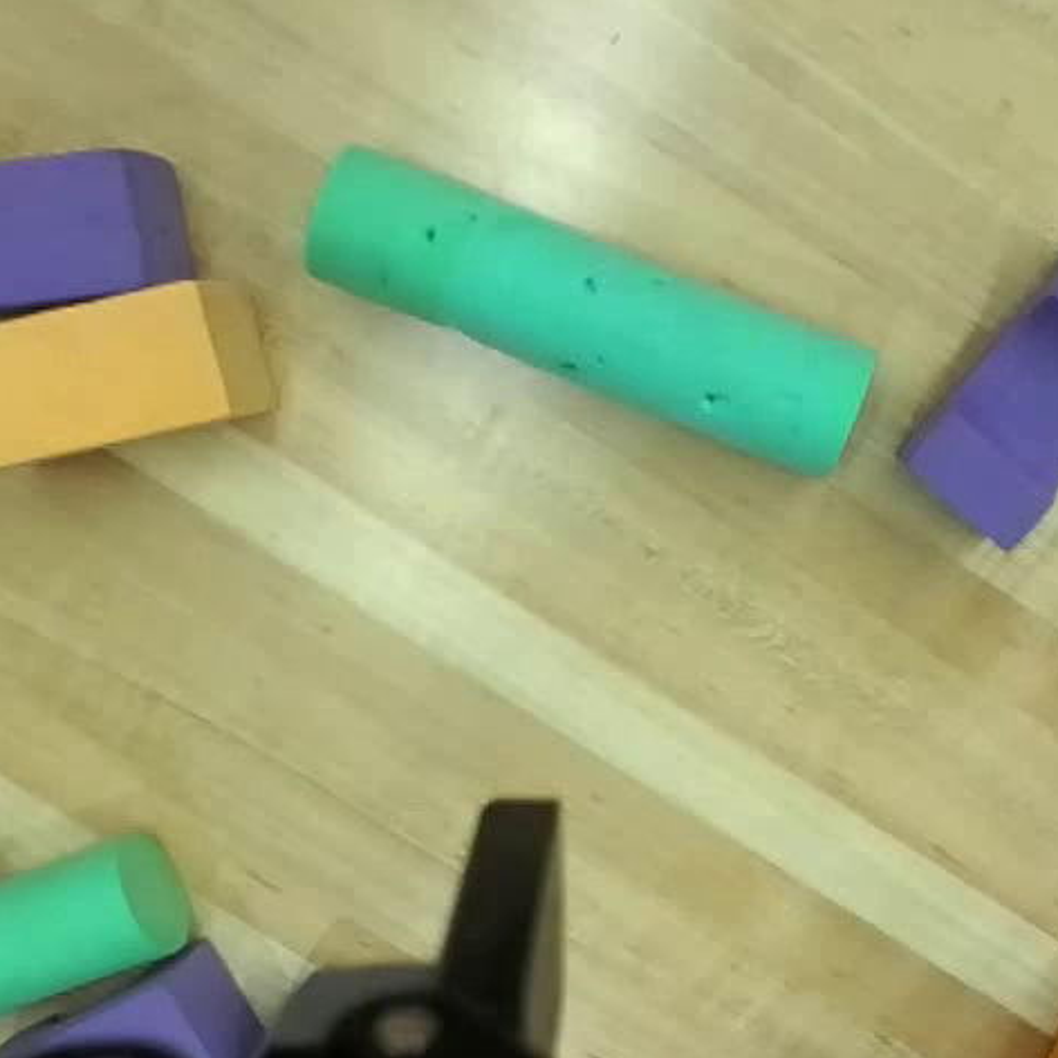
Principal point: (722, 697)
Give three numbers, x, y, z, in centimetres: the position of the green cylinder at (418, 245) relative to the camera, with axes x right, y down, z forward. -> (-7.9, -12.1, 44.2)
